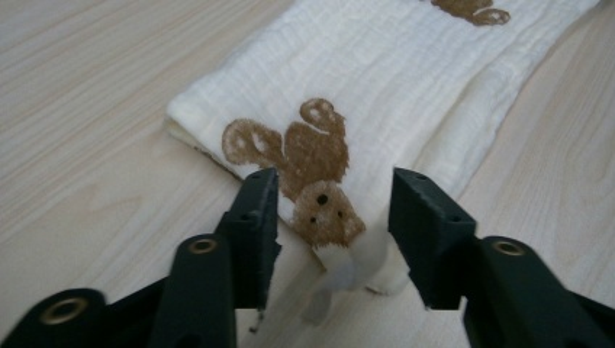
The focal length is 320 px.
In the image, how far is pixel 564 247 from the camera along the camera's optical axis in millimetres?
142

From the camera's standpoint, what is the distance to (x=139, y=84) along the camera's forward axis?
17.5 cm

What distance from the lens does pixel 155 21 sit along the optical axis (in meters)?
0.199

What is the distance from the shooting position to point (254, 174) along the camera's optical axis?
99mm

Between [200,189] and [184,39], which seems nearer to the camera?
[200,189]

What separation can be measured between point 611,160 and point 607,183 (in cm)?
1.5

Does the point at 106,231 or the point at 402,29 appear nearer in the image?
the point at 106,231

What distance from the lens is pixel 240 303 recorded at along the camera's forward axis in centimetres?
7.5

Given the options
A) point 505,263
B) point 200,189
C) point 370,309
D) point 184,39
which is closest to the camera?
point 505,263

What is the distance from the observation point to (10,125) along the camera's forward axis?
162mm

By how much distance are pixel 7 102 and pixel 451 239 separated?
223 mm

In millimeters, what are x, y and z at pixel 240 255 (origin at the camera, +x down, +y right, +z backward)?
(19, -16, -73)

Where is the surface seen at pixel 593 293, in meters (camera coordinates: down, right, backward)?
(0.051, 0.122, -0.134)

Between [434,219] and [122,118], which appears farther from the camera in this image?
[122,118]

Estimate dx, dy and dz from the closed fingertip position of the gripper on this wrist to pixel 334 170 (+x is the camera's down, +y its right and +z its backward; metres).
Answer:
(-0.009, 0.003, -0.035)

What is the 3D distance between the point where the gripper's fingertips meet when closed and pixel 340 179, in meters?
0.034

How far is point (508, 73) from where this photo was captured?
187mm

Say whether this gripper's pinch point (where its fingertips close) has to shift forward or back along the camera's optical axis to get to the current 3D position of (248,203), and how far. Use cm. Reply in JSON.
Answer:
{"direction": "back", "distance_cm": 3.3}

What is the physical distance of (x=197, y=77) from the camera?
178mm

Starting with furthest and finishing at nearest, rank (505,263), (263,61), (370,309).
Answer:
(263,61) > (370,309) > (505,263)

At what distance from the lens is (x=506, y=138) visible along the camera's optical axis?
16.7cm

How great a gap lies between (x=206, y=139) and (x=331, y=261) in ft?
0.262

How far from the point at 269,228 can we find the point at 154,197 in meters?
0.086

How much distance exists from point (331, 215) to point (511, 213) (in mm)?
87

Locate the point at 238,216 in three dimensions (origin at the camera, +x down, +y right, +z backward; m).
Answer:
(0.010, -0.016, -0.074)

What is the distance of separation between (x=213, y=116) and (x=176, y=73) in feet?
0.166

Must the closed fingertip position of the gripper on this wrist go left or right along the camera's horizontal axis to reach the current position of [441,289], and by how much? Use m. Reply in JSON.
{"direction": "right", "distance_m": 0.023}
